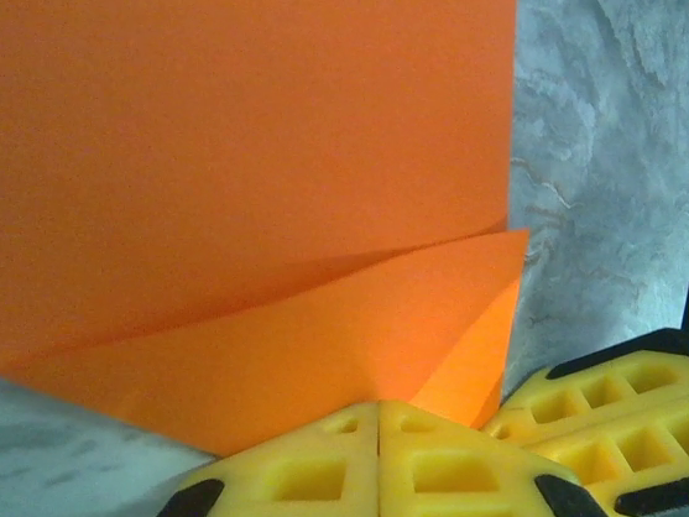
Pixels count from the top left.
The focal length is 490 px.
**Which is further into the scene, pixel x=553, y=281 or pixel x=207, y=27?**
pixel x=553, y=281

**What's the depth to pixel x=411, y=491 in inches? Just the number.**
2.4

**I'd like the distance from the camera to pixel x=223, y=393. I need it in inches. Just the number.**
2.9

